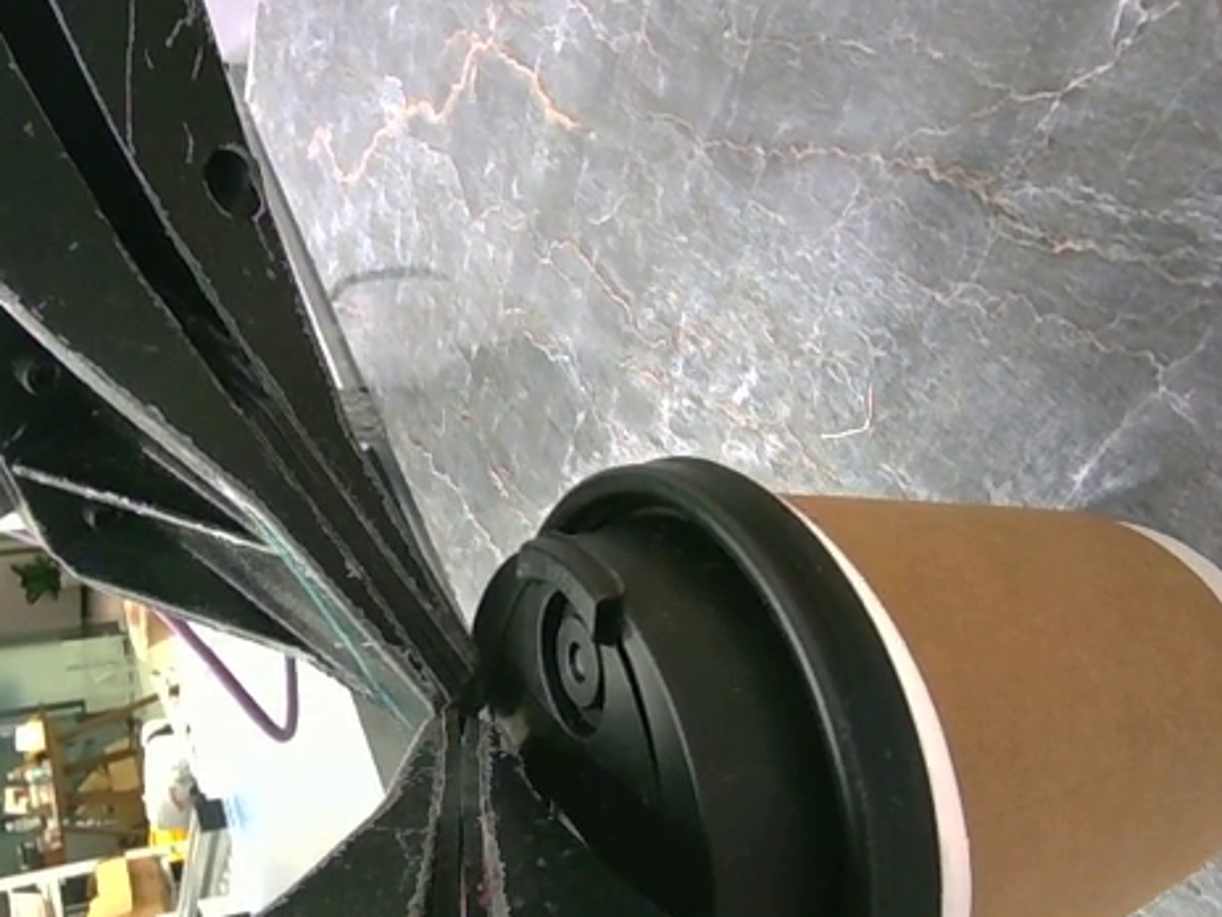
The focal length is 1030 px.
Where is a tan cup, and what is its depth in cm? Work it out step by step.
Pixel: (1096, 683)
Endpoints: (1009, 510), (1151, 896)
Size in pixels = √((1151 − 1009)² + (896 − 510)²) = 411 px
True size ≈ 5.5 cm
Distance = focal length × true size / size in pixels = 1030 × 5.5 / 411 = 13.8 cm
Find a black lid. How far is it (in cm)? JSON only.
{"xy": [686, 662], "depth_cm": 10.9}
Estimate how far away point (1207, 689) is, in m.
0.14
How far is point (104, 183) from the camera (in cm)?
13.2
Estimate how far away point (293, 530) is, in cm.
14.0
